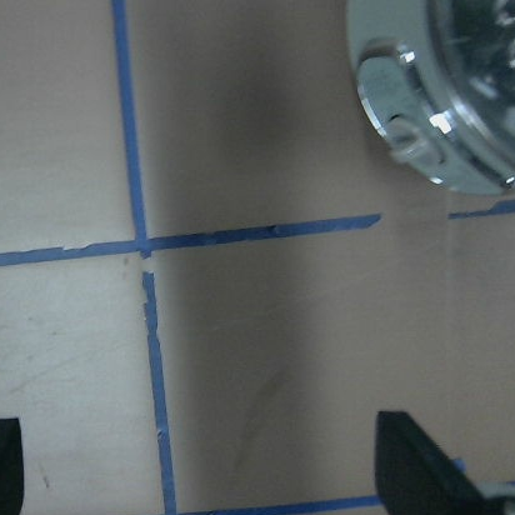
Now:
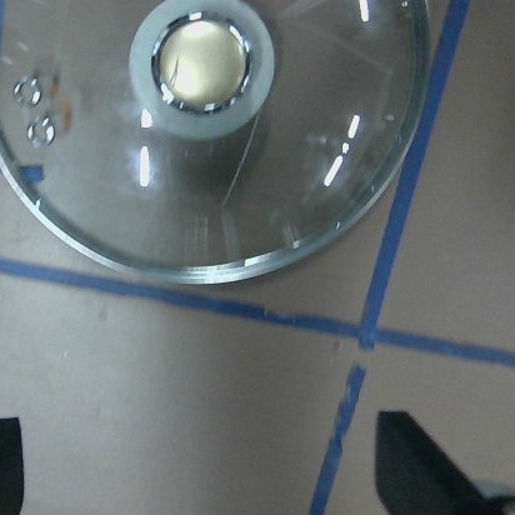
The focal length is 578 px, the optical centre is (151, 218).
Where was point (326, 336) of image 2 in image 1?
[116, 256]
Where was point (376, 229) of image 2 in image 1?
[121, 165]
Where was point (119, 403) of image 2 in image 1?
out of view
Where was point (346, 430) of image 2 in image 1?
[158, 325]
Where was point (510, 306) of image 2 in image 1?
[239, 194]
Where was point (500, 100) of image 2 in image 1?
[170, 49]
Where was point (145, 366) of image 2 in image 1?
out of view
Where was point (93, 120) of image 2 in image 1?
out of view
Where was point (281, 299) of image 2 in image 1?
[73, 238]
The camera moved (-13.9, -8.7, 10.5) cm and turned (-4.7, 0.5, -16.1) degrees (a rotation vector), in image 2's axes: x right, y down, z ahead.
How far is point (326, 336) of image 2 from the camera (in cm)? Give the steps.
In image 1: (116, 256)
Lens distortion: small
With the camera's turn undone = (116, 256) rotated by (4.7, -0.5, 16.1) degrees = (109, 197)
Shift in x = 109 - 326 = -217 px
Pixels from centre = 109 - 151 = -42 px
Depth = (focal length * move right - pixels from centre * move ahead) / shift = (578 * (-13.9) - (-42) * 10.5) / (-217) = (-8034.2 - (-441)) / (-217) = -7593.2 / (-217) = 35.0 cm
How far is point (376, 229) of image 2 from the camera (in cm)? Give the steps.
In image 1: (121, 165)
Lens distortion: small
With the camera's turn undone = (121, 165) rotated by (4.7, -0.5, 16.1) degrees = (138, 110)
Shift in x = 138 - 376 = -238 px
Pixels from centre = 138 - 151 = -13 px
Depth = (focal length * move right - pixels from centre * move ahead) / shift = (578 * (-13.9) - (-13) * 10.5) / (-238) = (-8034.2 - (-136.5)) / (-238) = -7897.7 / (-238) = 33.2 cm
